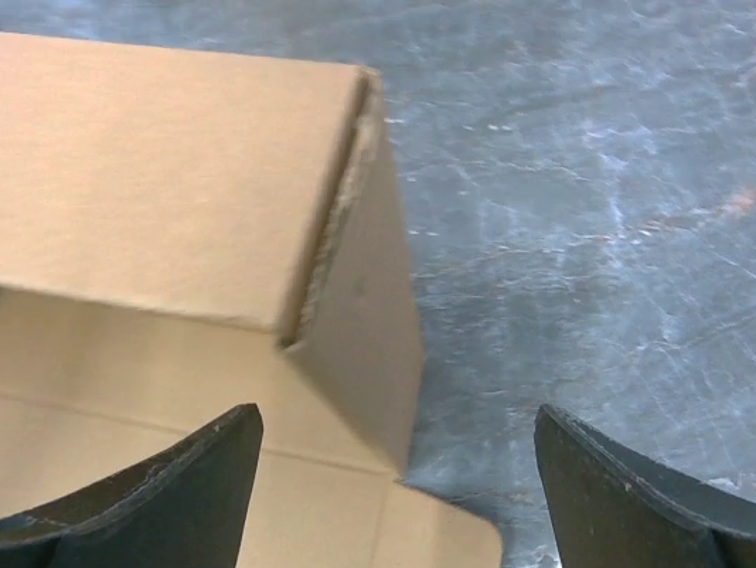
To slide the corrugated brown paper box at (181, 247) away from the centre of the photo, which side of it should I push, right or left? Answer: Right.
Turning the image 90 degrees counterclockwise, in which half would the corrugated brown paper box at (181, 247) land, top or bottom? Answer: Bottom.
